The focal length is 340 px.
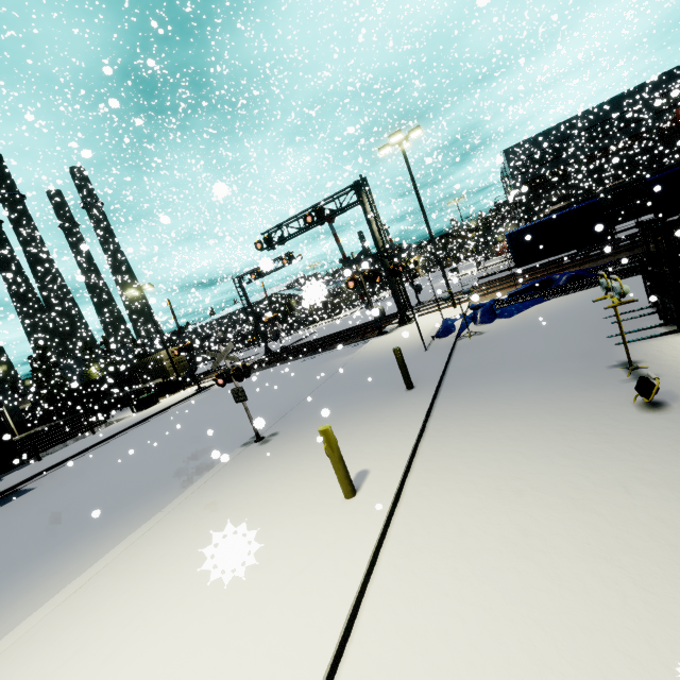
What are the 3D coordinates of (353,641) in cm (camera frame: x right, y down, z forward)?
(12, 282, 318)

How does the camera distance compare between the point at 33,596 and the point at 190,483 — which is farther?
the point at 190,483

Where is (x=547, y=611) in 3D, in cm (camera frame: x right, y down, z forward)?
(172, 225, 282)

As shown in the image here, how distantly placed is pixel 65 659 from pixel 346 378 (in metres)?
9.62

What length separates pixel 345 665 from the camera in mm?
2988

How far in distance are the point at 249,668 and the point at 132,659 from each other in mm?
1624

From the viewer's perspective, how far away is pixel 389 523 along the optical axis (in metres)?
4.50

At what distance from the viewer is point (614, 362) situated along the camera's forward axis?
6.61m

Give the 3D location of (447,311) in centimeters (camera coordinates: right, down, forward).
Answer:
(619, -161, 1950)

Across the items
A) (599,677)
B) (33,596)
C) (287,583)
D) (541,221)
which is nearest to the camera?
(599,677)

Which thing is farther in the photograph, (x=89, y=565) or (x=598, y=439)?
(x=89, y=565)

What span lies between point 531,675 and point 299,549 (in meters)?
2.76

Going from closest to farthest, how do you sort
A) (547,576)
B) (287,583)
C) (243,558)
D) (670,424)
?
(243,558), (547,576), (287,583), (670,424)

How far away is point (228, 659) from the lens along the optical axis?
329cm

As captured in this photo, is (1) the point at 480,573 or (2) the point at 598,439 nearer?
(1) the point at 480,573

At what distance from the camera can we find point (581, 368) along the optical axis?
6.91 meters

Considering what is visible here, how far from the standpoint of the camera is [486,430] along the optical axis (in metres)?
5.90

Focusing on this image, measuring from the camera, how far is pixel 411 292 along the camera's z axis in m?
53.6

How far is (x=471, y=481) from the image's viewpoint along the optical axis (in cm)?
475

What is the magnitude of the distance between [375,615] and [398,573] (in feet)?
1.65

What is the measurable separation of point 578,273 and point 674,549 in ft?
47.6

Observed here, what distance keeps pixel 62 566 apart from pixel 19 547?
3412mm

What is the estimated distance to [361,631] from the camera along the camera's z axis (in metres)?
3.23
